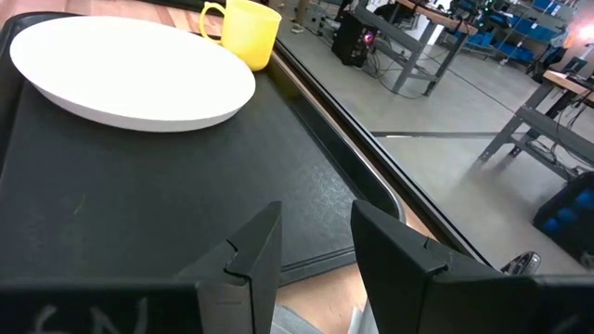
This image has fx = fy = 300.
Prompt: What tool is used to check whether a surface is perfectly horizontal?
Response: A spirit level

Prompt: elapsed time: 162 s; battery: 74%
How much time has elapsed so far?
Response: 162 seconds

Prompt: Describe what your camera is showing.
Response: A white oval dish and a yellow mug sit on a black tray in front of my gripper, with workbenches and equipment on a grey floor in the background.

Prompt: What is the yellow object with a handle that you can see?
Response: It is a mug.

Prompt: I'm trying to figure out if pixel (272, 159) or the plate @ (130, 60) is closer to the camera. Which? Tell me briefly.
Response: Looks like pixel (272, 159).

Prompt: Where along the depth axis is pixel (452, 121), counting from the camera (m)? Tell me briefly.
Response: Somewhere near 3.05 m.

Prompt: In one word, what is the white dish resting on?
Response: Tray

